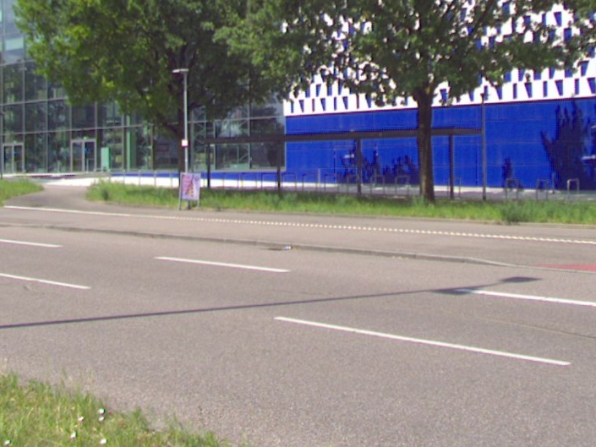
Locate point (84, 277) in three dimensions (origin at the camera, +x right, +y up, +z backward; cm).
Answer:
(-301, -73, -1184)

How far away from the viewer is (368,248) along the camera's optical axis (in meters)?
16.7

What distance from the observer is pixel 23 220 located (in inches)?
1019

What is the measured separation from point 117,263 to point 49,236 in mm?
7575

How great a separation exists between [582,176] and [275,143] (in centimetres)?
1380

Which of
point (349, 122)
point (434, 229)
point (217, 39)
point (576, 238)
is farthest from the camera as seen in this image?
point (349, 122)

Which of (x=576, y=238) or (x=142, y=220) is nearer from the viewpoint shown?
(x=576, y=238)

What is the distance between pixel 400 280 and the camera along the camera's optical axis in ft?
41.0

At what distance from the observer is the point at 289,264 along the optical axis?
1433cm

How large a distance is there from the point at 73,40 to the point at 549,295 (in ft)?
76.3

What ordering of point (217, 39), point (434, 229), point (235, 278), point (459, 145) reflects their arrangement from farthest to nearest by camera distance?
point (459, 145), point (217, 39), point (434, 229), point (235, 278)

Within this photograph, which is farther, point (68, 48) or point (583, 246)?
point (68, 48)

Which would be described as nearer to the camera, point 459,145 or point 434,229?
point 434,229

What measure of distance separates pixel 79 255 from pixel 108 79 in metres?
21.3

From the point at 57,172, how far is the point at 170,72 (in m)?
26.2

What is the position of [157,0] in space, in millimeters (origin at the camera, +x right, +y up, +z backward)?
(-5057, 7773, -29590)

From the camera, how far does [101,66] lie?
107ft

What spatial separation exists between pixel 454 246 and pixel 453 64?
10.7 m

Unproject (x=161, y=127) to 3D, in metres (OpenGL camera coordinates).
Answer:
(-5.84, 3.99, -35.59)

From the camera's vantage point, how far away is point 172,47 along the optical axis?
98.1ft

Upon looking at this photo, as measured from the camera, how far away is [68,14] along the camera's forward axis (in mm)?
30436

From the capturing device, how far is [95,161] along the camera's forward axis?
56.8 m

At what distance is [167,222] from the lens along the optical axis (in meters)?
24.3
